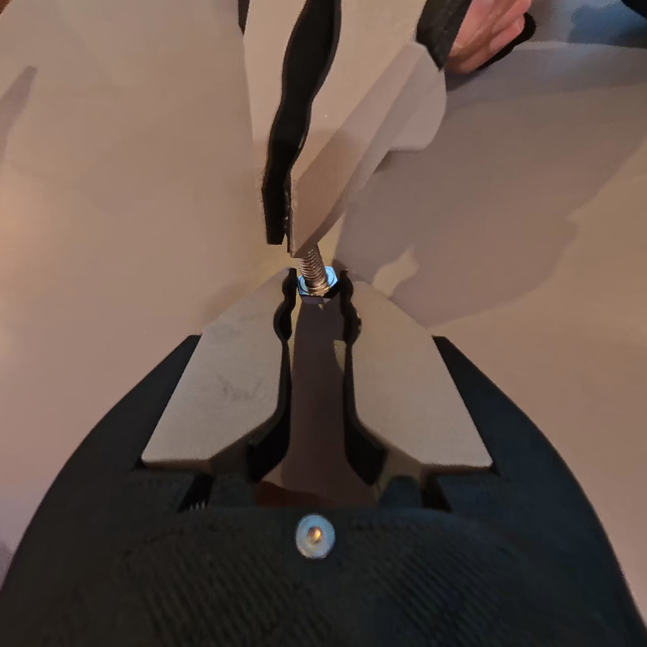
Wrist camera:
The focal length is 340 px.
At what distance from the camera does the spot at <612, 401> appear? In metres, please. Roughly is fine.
Close to 0.14 m.

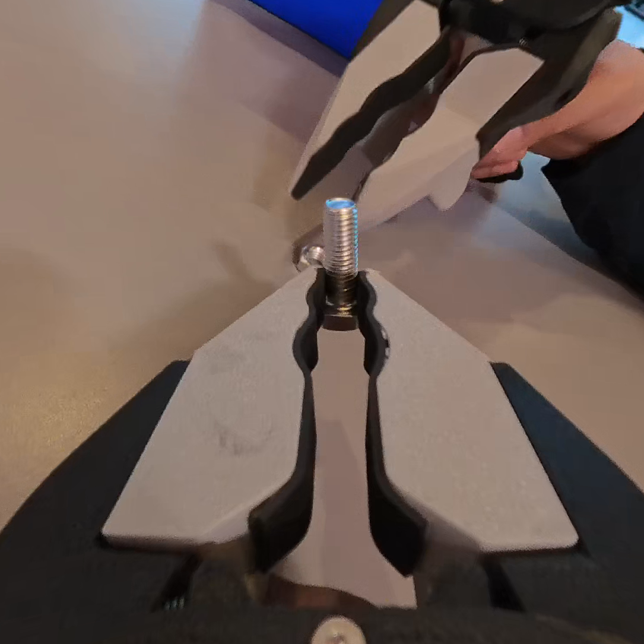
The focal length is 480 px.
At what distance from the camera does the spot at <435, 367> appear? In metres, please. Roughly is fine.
Close to 0.09 m.

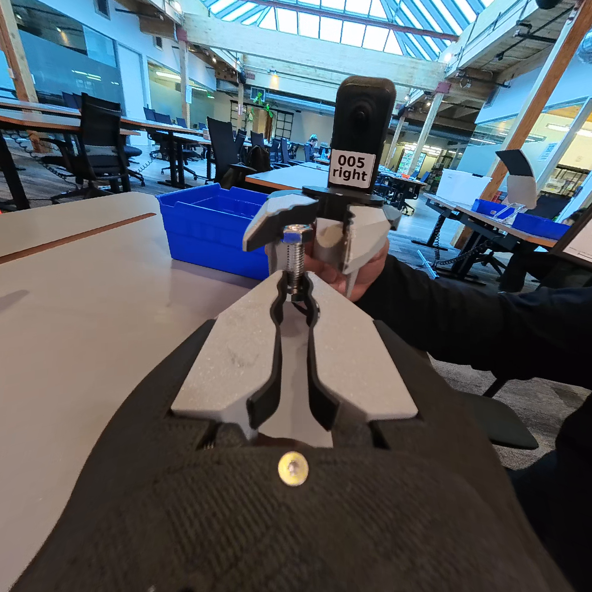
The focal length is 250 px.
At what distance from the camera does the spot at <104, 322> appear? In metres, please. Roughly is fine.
Close to 0.28 m.

